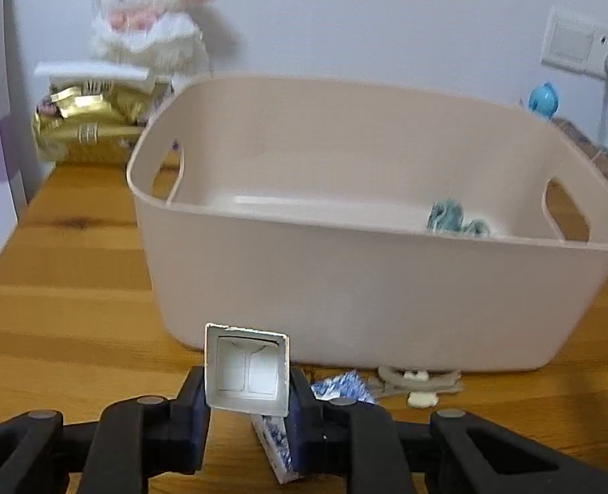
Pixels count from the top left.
As the crow flies, the small white box at x=247, y=378 to the wooden table at x=33, y=318 is 24.7 centimeters.
The camera is separated from the wooden table at x=33, y=318 by 31.3 centimeters.
Measured from the camera, the closer of the beige tub at x=381, y=291 and the small white box at x=247, y=378 is the small white box.
The vector from the surface at x=7, y=101 to the beige tub at x=381, y=291 has a length of 59.1 centimeters.
